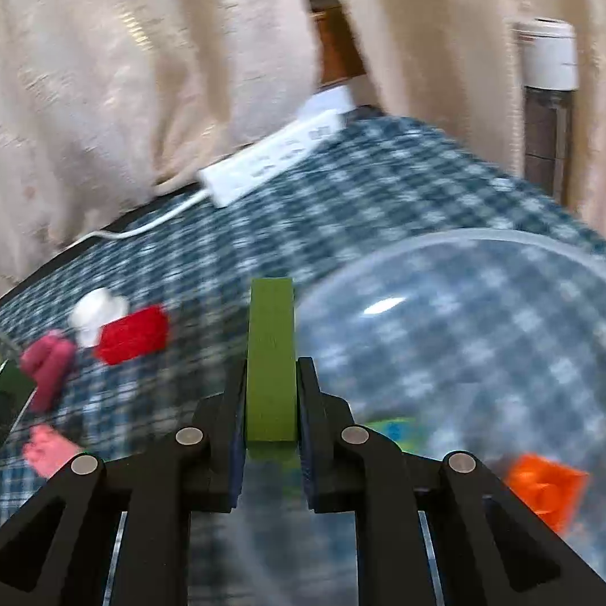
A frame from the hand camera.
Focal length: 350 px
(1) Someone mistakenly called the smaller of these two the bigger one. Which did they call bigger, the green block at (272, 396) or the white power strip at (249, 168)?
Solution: the green block
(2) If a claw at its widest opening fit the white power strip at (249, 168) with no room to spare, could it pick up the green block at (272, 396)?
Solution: yes
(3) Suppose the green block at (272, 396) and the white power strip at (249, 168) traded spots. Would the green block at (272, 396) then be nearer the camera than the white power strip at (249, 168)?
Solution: no
